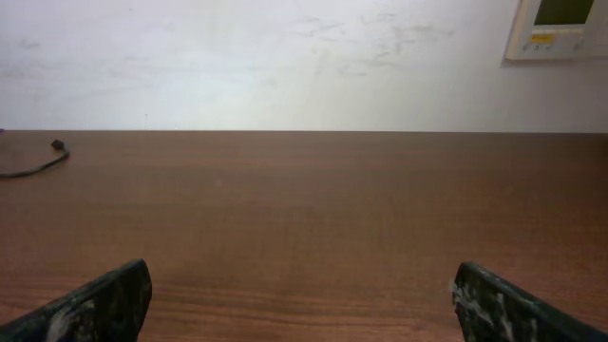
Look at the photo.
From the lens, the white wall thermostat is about 51.7 cm away.
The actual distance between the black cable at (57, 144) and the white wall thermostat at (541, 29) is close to 89.9 cm.
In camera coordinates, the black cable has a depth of 58.6 cm.
